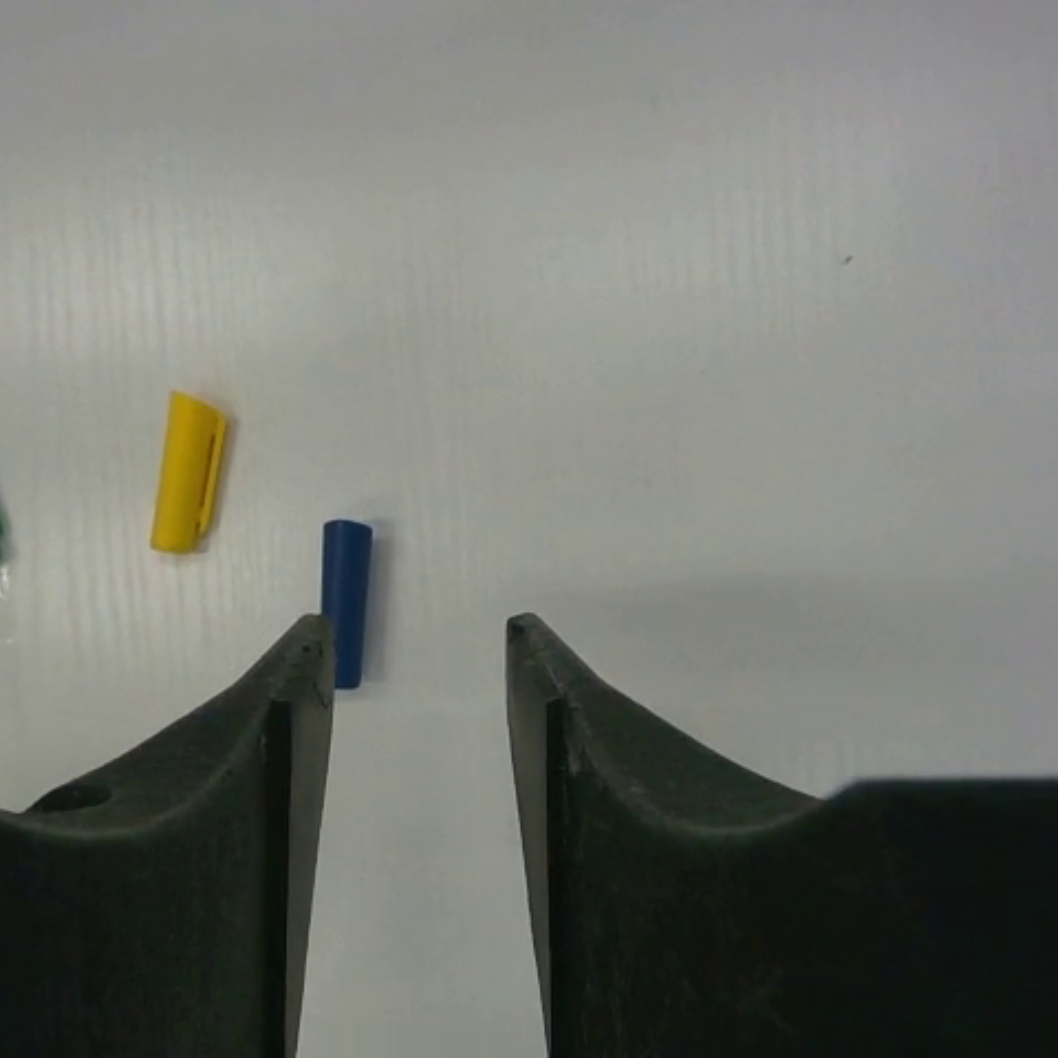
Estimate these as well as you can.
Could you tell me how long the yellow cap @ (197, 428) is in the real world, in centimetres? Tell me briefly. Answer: The maximum extent of the yellow cap @ (197, 428) is roughly 3.9 centimetres.
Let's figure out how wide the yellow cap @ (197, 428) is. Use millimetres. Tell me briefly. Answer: The width of the yellow cap @ (197, 428) is 14 millimetres.
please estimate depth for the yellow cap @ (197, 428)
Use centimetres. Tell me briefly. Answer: In this image, the depth of the yellow cap @ (197, 428) is roughly 22.3 centimetres.
